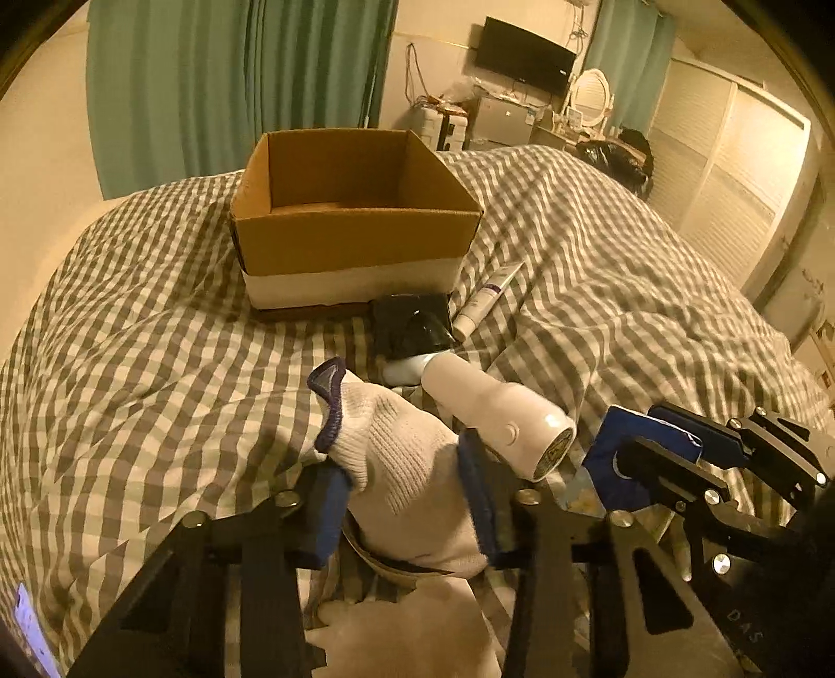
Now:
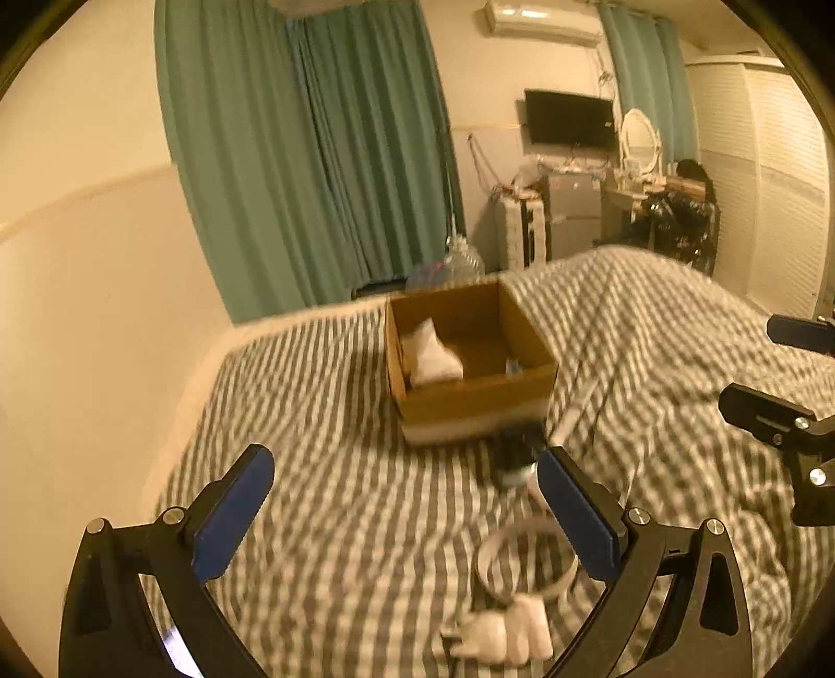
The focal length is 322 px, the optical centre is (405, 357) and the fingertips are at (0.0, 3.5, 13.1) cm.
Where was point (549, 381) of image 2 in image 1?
[464, 230]
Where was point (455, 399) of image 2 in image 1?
[321, 230]
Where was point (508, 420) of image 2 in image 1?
[399, 285]
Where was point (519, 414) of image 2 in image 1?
[414, 279]
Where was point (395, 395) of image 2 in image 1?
[235, 219]
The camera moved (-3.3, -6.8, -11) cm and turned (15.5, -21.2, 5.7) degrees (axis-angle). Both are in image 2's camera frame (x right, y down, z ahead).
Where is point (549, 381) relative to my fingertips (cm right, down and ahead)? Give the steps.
In image 1: (464, 230)
Lens distortion: too large to triangulate
Depth by eye ≈ 32.8 cm
Right of the camera ≈ 15.8 cm
Down from the camera ≈ 2.6 cm
Offset = (right, down, depth) − fingertips = (15.8, 2.6, 32.8) − (0.0, 3.5, 13.1) = (15.8, -0.9, 19.7) cm
Between the fingers? no
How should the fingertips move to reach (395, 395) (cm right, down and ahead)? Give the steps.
In image 1: (235, 219)
Lens distortion: too large to triangulate
Depth by eye ≈ 33.8 cm
Right of the camera = (x − centre x) × depth / focal length = (395 − 405) × 33.8 / 322 = -1.0 cm
Down from the camera = (y − centre y) × depth / focal length = (395 − 357) × 33.8 / 322 = 4.0 cm
Offset = (right, down, depth) − fingertips = (-1.0, 4.0, 33.8) − (0.0, 3.5, 13.1) = (-1.0, 0.5, 20.7) cm
Between the fingers? no
